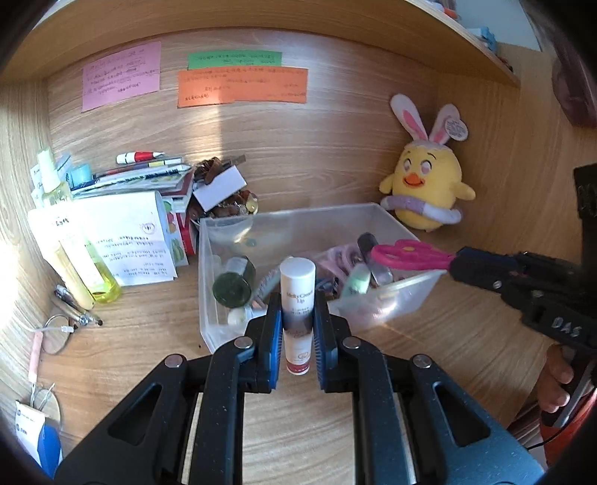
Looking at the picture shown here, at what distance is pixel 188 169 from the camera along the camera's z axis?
0.823 feet

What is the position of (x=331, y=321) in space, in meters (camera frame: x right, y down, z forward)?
(0.014, 0.034, 0.093)

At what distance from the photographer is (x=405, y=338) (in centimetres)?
22.9

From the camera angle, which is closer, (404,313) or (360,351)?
(360,351)

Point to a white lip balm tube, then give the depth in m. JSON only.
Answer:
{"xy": [297, 299], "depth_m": 0.097}

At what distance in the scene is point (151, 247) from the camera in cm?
23.5

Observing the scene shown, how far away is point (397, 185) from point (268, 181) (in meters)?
0.251

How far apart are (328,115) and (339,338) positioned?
385 millimetres

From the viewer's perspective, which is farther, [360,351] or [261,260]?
[261,260]

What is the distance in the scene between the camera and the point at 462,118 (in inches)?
13.21

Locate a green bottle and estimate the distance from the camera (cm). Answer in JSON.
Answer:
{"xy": [233, 285], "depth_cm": 22.1}

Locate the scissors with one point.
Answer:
[410, 256]

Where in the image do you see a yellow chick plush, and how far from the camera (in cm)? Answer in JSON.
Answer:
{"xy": [427, 194], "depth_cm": 35.8}

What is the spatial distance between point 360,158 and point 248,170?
22.7 centimetres

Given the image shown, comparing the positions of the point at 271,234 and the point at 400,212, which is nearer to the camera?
the point at 271,234

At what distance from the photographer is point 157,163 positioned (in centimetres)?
26.5

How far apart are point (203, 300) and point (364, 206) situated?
0.260m

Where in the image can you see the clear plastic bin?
(396,299)

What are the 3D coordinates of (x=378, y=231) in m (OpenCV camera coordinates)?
(0.124, -0.015, 0.338)

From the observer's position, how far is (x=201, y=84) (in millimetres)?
265

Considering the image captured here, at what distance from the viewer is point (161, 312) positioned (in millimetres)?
235

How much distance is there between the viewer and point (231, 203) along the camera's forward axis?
1.101ft
